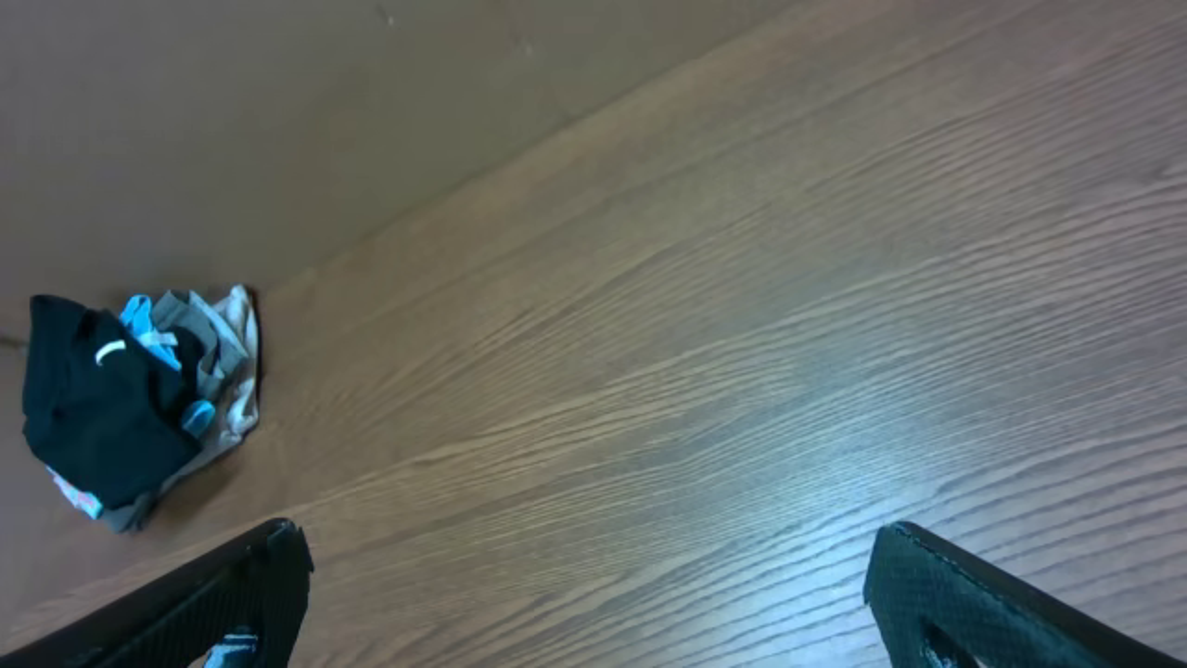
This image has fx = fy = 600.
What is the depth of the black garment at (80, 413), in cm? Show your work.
Physical span ~ 16.5 cm
Edges: (40, 459), (141, 345)
Span in pixels = sqrt((141 - 40)**2 + (459 - 345)**2) = 152 px
Depth = focal length * physical span / span in pixels = 600 * 16.5 / 152 = 65.1 cm
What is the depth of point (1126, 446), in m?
0.36
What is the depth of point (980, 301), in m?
0.43
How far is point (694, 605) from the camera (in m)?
0.43
